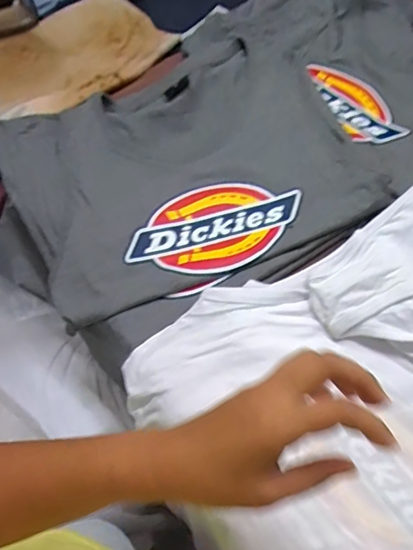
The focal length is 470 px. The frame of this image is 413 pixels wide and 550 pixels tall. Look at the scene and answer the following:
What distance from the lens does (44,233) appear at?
0.683 m

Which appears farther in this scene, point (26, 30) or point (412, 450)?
point (26, 30)

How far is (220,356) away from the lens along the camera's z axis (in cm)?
50.8

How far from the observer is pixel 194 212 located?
65.6 cm

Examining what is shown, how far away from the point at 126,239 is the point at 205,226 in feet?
0.353

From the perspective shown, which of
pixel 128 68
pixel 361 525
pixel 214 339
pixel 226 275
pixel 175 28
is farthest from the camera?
pixel 175 28

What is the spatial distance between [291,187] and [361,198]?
0.101 m

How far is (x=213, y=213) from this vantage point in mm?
651

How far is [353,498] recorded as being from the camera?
0.434m

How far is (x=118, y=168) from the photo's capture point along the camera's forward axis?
0.710 m

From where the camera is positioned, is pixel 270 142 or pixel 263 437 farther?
pixel 270 142

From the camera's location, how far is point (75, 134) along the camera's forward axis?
2.506 feet

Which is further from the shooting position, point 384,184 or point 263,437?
point 384,184

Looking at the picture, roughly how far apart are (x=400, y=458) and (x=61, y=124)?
0.696 metres

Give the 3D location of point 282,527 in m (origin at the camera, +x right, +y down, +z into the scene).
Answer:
(0.071, 0.237, 0.426)

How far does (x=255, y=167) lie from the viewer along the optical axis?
683 mm

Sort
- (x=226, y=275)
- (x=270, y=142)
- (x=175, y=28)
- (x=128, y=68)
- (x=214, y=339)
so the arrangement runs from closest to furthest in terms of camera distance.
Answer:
(x=214, y=339)
(x=226, y=275)
(x=270, y=142)
(x=128, y=68)
(x=175, y=28)

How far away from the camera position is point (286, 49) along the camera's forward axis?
794 millimetres

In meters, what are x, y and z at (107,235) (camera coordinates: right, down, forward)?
(-0.133, -0.053, 0.643)

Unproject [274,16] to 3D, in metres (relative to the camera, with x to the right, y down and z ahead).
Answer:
(0.119, -0.451, 0.846)

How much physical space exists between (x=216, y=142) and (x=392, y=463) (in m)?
0.493

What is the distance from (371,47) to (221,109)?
11.50 inches

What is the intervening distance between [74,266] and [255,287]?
0.249 metres
